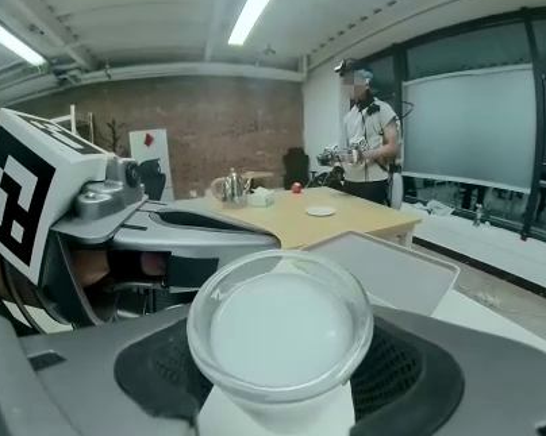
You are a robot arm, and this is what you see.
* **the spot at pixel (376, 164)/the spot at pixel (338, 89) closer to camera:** the spot at pixel (376, 164)
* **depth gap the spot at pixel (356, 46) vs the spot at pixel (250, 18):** 0.6 metres
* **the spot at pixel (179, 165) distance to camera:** 3.3 metres
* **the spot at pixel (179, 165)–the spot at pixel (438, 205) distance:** 3.9 metres
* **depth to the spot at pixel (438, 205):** 1.9 metres
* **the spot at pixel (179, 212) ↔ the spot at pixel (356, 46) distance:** 3.4 metres
